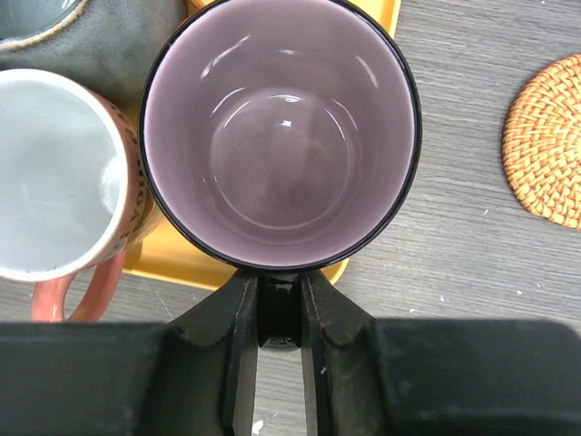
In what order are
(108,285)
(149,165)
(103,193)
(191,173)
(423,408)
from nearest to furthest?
(423,408) < (149,165) < (191,173) < (108,285) < (103,193)

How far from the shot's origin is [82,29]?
0.12m

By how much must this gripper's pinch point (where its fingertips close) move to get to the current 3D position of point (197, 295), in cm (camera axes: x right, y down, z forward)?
(-5.0, 2.5, 6.0)

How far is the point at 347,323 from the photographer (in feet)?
0.26

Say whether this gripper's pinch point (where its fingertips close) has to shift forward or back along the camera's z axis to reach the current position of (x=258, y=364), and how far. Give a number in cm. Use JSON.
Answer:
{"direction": "forward", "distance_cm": 6.2}

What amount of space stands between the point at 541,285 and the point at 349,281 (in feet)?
0.36

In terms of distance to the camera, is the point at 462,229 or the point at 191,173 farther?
the point at 462,229

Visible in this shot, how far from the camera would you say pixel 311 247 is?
0.410 feet

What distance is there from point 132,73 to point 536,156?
209mm

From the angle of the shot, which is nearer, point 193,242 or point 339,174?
point 193,242

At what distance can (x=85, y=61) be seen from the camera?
0.422 feet

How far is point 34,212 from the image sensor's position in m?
0.15

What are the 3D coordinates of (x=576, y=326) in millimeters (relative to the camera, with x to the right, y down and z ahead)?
(169, 61, 205)

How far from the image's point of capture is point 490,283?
205 millimetres

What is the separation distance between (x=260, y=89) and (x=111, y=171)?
0.348 feet

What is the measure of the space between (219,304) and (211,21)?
0.286ft

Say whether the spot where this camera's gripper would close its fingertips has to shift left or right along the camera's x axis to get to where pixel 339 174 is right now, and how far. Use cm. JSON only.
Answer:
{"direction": "right", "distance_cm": 2.4}

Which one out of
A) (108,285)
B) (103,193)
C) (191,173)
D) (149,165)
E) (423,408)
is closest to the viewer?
(423,408)

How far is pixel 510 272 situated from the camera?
0.20 metres

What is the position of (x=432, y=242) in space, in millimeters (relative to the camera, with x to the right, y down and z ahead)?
(84, 12, 204)

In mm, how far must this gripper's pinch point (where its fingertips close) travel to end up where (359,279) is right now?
74

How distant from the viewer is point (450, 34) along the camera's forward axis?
19.6 cm

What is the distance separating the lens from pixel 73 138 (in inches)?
6.36

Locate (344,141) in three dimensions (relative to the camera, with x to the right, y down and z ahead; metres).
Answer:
(0.024, -0.033, 0.146)

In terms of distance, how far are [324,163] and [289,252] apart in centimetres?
4.4

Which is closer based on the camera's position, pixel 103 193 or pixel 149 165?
pixel 149 165

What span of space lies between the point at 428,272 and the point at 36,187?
0.664ft
